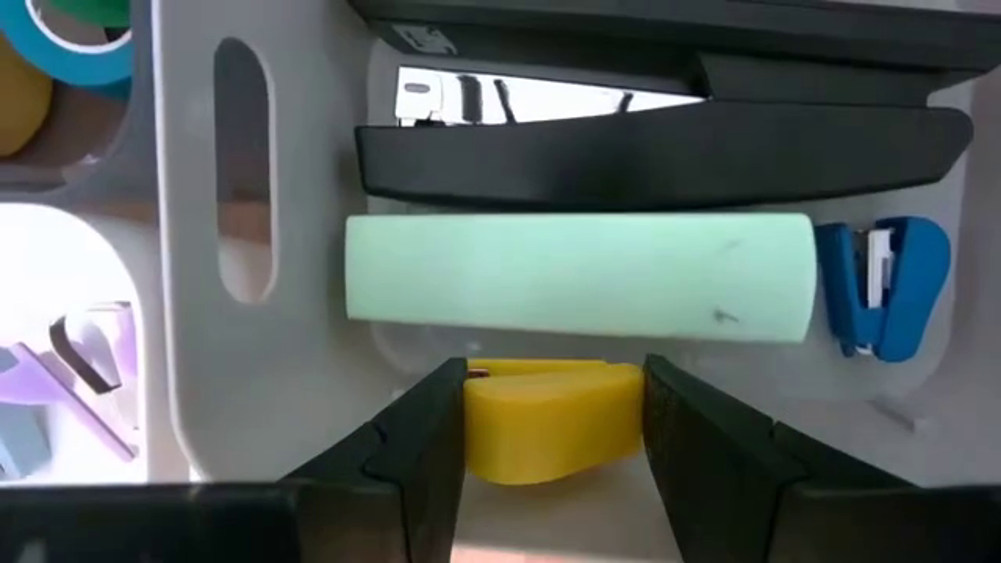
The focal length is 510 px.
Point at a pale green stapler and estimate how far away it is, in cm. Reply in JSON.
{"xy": [579, 274], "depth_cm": 11.7}
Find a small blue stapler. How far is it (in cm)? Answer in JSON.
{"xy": [884, 290], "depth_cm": 13.5}
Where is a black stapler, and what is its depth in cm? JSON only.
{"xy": [657, 149], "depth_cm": 12.8}
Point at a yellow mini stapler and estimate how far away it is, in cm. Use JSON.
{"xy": [551, 421], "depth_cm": 8.8}
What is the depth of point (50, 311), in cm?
18.8
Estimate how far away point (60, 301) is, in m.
0.19
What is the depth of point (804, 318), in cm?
10.5
